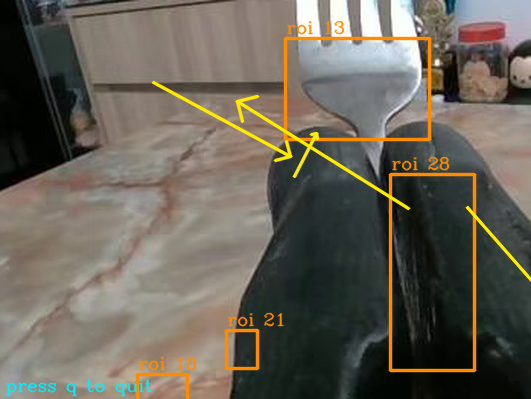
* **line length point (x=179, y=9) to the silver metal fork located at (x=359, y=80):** 1074 millimetres
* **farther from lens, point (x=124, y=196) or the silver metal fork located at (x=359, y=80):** Point (x=124, y=196)
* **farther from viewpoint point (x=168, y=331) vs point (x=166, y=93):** Point (x=166, y=93)
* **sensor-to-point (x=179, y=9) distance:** 1121 millimetres
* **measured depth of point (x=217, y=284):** 455 millimetres
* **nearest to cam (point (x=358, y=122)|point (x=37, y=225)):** Point (x=358, y=122)
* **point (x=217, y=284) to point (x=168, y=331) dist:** 58 millimetres
